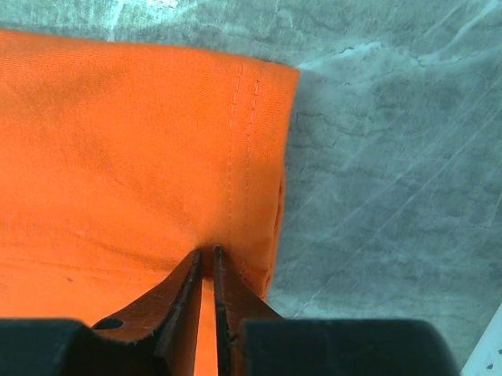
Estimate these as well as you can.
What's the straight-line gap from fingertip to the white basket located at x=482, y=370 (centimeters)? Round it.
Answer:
Around 13 cm, I'd say.
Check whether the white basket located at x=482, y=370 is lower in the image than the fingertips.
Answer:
Yes.
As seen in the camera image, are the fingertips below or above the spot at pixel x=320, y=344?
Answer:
The fingertips appear above the spot at pixel x=320, y=344 in the camera image.
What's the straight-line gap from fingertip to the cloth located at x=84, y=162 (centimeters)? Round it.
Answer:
Around 6 cm, I'd say.
